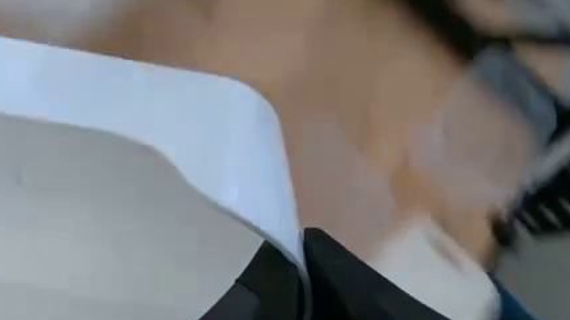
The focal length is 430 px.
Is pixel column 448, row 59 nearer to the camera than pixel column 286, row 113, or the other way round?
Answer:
Pixel column 286, row 113
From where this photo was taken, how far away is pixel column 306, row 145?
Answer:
573 millimeters
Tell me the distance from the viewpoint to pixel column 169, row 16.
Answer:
556 millimeters
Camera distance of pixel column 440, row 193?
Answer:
632 millimeters
